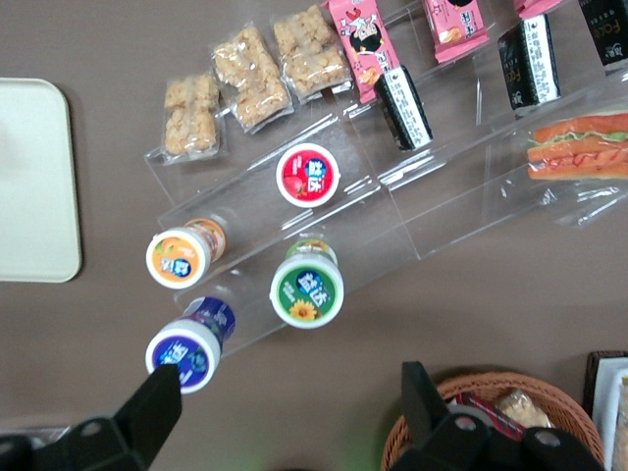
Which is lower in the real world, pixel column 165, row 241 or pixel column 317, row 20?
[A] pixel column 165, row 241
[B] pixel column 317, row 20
B

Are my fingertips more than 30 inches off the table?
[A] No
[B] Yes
A

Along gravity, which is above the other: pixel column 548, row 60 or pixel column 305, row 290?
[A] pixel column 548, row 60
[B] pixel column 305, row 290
B

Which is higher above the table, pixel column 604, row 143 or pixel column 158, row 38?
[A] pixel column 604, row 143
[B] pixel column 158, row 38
A

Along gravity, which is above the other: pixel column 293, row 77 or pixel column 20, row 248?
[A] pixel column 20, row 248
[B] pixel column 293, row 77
B

